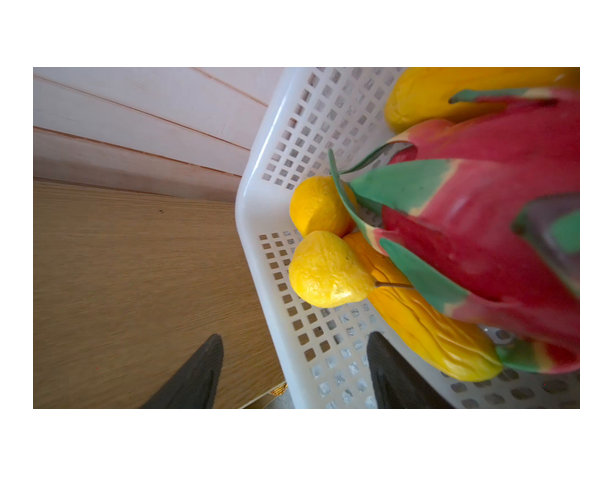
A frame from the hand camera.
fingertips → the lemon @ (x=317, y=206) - 3.9 inches
